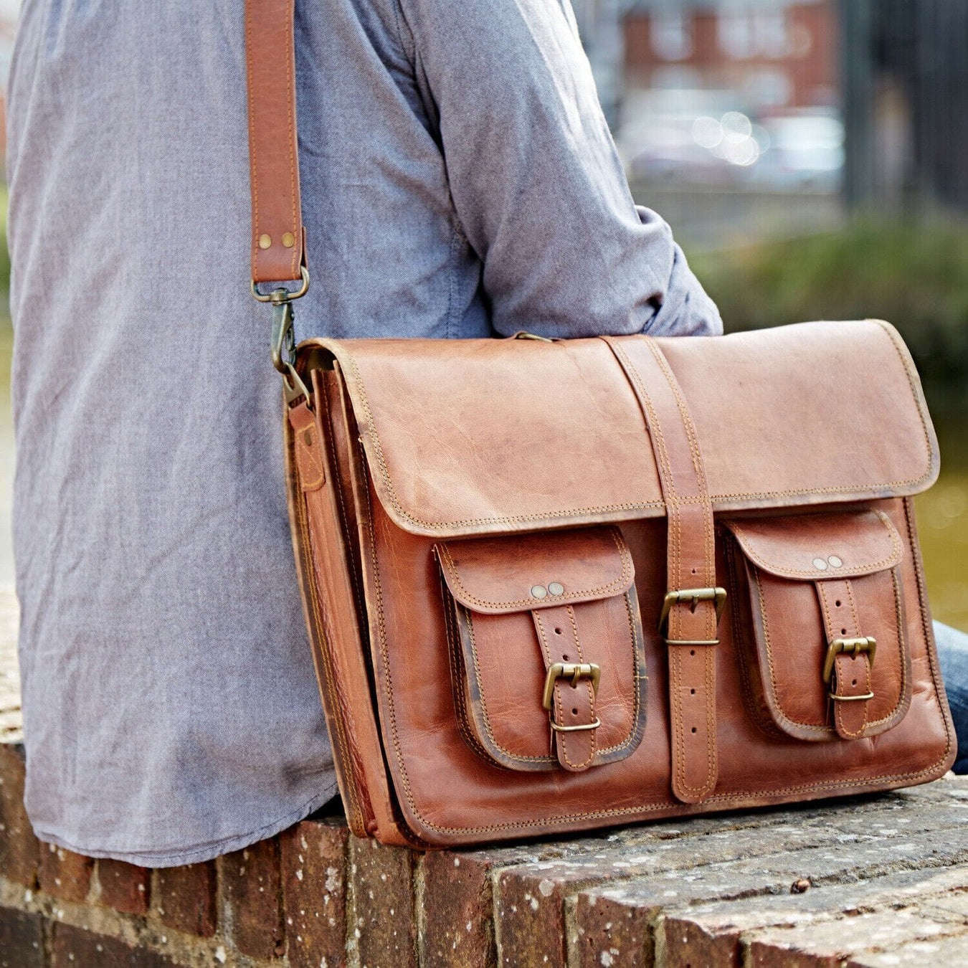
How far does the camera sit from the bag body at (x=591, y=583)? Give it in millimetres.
1341 millimetres
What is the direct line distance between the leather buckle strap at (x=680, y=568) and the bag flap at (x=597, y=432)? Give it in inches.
4.2 inches
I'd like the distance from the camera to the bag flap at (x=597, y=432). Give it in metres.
1.380 metres
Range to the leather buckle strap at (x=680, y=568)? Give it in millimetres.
1384 millimetres
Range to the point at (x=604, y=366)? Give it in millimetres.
1411 millimetres
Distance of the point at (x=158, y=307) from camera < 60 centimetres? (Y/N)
N
